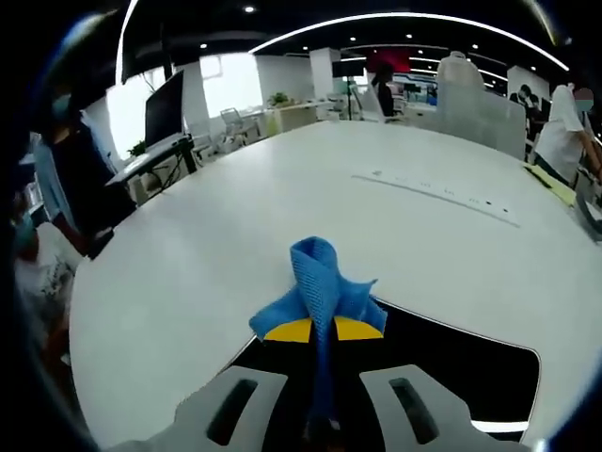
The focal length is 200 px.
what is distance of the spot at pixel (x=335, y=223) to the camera Depth: 22.6 centimeters.
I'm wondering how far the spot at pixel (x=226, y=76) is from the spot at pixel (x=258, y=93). I'd say 103.9 centimeters.
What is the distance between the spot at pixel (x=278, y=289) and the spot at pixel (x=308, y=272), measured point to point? About 5.1 centimeters.
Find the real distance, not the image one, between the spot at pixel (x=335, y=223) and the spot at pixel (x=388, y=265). roughly 8.1 centimeters
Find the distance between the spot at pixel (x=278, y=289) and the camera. Roughly 16.3 centimeters.
